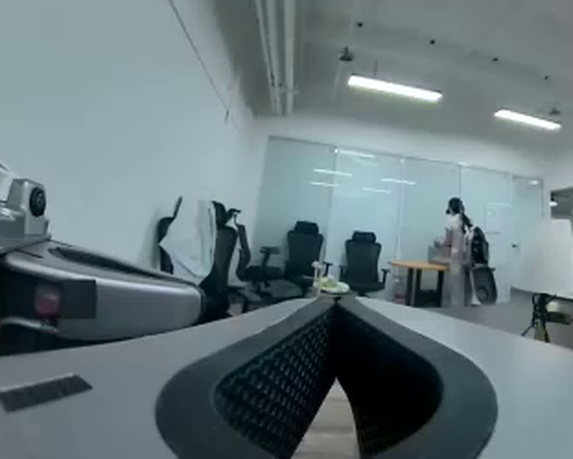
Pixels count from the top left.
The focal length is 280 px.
- Who is nearer to the camera, point (280, 120) or point (443, 251)?
- point (443, 251)
- Checking: how far is point (426, 6) from my camera right now?
- approx. 2.17m
- Does the camera see point (187, 179) at a greater distance than point (371, 133)? Write 1 for yes and 0 for no.
- 0
